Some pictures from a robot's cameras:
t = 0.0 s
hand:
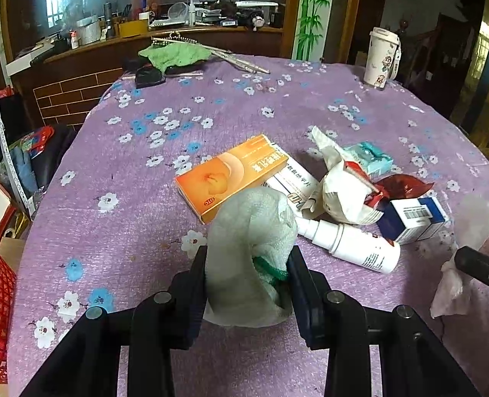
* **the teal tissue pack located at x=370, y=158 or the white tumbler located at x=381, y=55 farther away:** the white tumbler
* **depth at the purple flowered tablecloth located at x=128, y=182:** 24.1 centimeters
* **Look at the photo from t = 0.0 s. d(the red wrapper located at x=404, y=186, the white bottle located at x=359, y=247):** 9.2 centimeters
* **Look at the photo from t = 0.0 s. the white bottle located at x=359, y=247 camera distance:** 17.2 centimeters
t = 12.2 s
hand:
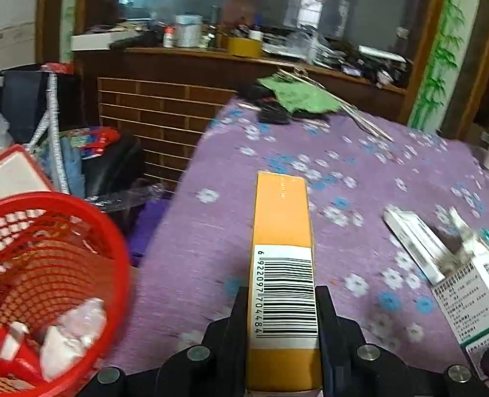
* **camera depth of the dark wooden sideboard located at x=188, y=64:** 87.8 centimeters
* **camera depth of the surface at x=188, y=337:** 19.5 centimeters
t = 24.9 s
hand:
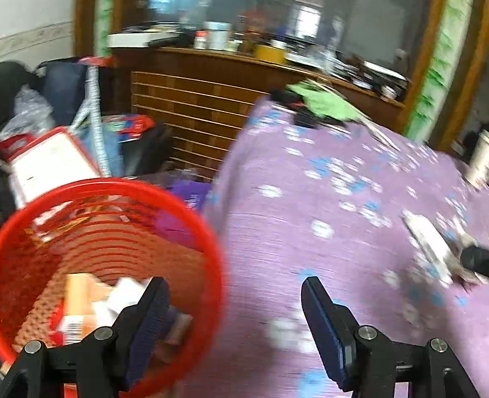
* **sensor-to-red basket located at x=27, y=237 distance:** 17.8 centimeters
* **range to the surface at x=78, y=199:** 22.1 centimeters
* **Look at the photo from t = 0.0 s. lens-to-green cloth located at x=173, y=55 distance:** 45.3 centimeters
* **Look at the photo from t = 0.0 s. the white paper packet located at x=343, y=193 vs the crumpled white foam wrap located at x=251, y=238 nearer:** the crumpled white foam wrap
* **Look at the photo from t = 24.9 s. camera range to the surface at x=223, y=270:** 19.4 centimeters
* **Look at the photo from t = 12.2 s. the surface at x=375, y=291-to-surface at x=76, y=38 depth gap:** 61.9 centimeters
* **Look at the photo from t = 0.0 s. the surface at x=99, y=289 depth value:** 15.5 centimeters
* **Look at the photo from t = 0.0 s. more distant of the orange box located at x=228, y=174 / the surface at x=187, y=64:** the surface at x=187, y=64
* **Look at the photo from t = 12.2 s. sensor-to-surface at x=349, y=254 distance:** 29.3 centimeters
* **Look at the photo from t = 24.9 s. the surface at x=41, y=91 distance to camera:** 68.9 centimeters
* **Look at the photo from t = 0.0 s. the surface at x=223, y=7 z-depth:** 65.4 centimeters
